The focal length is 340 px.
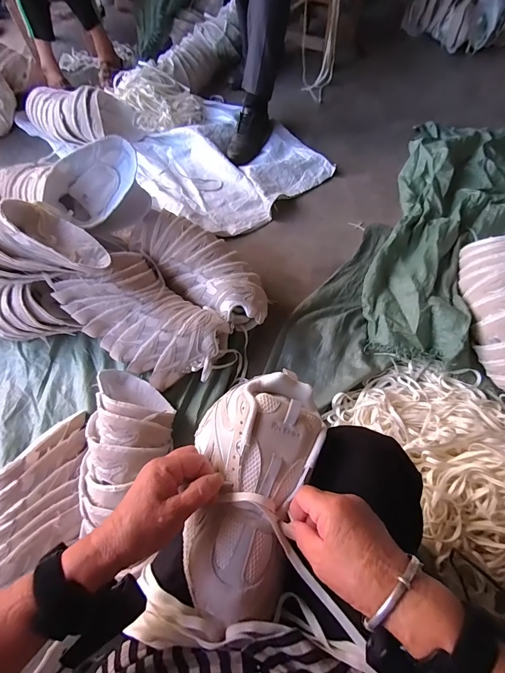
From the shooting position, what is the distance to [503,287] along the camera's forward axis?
0.774 m

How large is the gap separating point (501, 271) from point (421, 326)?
21.5 cm

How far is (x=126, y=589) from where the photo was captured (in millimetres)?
309

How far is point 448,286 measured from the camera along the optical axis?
869mm

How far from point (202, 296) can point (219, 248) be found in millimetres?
123

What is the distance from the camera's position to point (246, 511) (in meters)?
0.340

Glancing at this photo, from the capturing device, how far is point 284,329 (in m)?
0.896

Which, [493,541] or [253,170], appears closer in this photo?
[493,541]

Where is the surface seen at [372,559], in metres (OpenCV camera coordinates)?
(0.091, 0.171, 0.258)

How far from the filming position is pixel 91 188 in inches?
32.08

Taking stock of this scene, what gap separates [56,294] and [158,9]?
1.442 m

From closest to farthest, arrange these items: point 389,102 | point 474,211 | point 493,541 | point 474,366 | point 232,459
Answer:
point 232,459, point 493,541, point 474,366, point 474,211, point 389,102

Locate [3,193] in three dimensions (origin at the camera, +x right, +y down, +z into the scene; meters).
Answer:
(-0.646, -0.371, 0.889)

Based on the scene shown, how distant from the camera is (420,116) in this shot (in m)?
1.312

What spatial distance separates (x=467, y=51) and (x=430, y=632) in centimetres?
208.9

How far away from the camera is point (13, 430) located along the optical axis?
821mm

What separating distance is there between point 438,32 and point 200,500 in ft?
6.857

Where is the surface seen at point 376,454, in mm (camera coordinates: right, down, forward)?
(132, 127, 363)

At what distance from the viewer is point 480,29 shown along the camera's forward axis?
1.427 meters

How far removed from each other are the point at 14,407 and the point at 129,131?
1.081 metres

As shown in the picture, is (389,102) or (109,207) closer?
(109,207)

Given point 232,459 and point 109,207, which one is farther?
point 109,207

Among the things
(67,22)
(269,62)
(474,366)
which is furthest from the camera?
(67,22)
